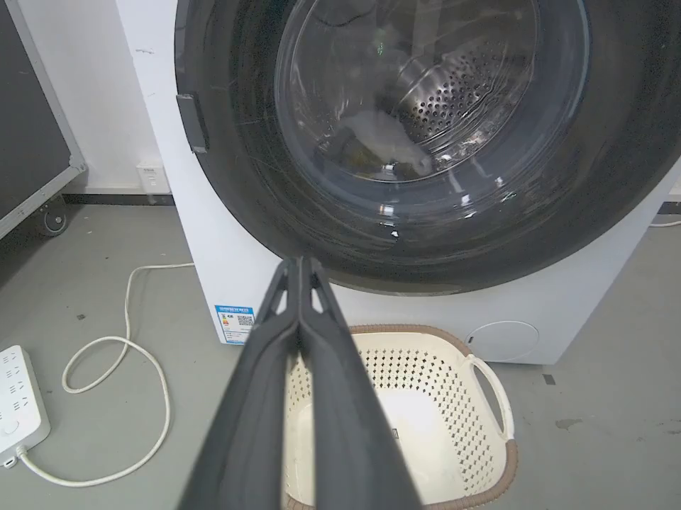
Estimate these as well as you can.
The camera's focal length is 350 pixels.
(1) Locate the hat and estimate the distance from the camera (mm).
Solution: The camera can't see the hat from here.
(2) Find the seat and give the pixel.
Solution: I don't see the seat anywhere in the frame.
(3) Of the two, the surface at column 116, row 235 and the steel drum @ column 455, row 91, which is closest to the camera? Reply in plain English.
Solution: The steel drum @ column 455, row 91, by the look of it.
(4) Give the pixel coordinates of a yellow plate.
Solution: There isn't a yellow plate in this view.
